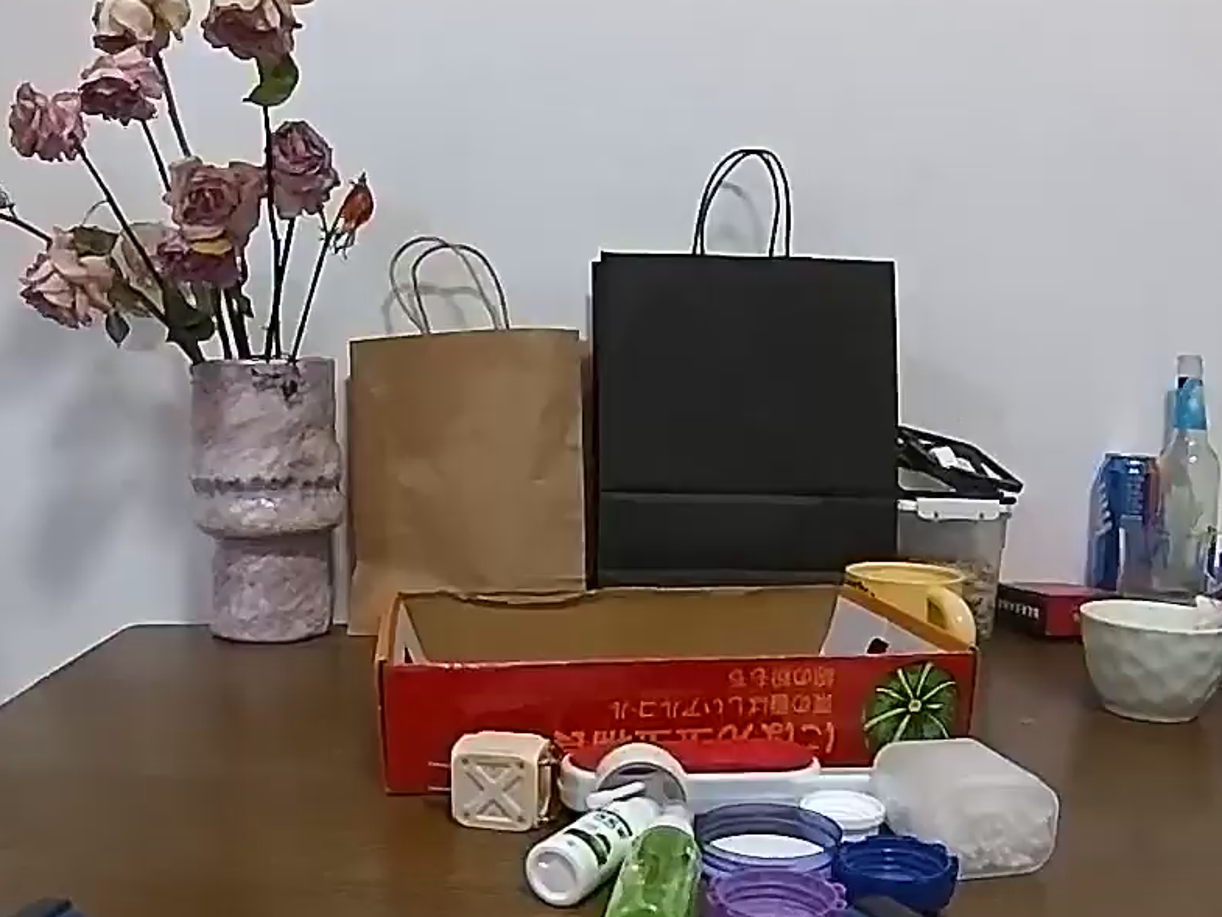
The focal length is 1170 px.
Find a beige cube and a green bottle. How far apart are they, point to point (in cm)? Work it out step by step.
Beige cube: pixel (503, 779), depth ≈ 54.1 cm
Green bottle: pixel (646, 895), depth ≈ 40.8 cm
Difference in the image plane ≈ 5.4 cm
Depth difference = 54.1 − 40.8 = 13.3 cm
Distance = √(difference in the image plane² + depth difference²) = √(5.4² + 13.3²) = 14.4 cm
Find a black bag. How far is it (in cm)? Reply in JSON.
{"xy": [744, 425], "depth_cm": 91.5}
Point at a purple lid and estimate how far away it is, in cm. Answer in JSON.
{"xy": [771, 916], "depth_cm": 40.5}
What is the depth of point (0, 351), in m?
1.053
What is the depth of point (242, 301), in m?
0.915
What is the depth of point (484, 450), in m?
0.976
